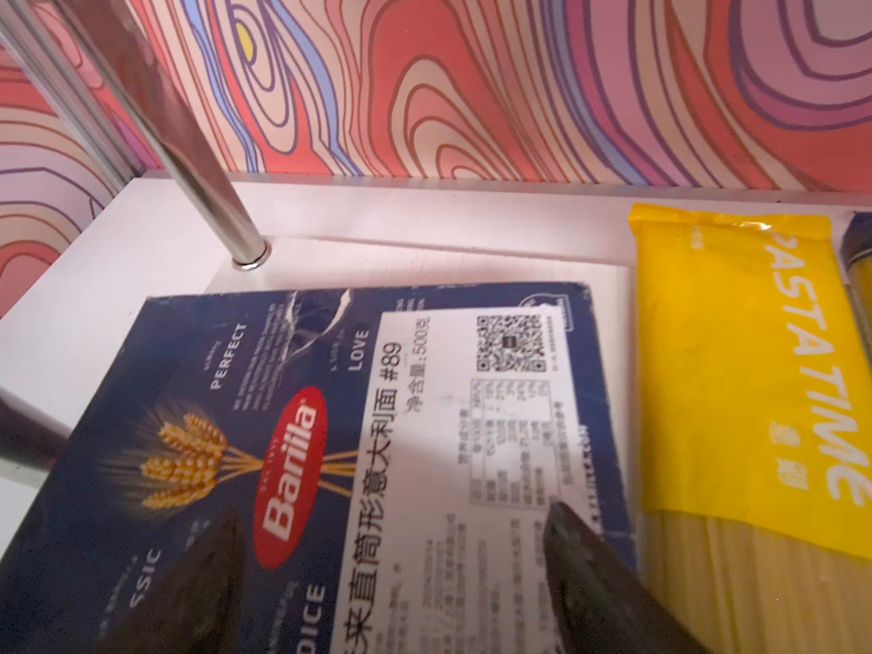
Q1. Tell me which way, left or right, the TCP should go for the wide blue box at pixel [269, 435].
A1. For the wide blue box at pixel [269, 435], it's left.

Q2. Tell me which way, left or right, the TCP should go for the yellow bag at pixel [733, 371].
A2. For the yellow bag at pixel [733, 371], it's right.

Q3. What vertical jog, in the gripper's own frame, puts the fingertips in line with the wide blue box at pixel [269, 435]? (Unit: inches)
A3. For the arm to point straight at the wide blue box at pixel [269, 435], its up/down shift in the gripper's own frame is 1.0 in down.

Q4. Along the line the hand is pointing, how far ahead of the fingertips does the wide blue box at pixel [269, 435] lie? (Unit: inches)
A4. 2.1 in.

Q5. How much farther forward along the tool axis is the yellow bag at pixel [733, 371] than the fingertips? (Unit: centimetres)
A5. Close to 7.5 cm.

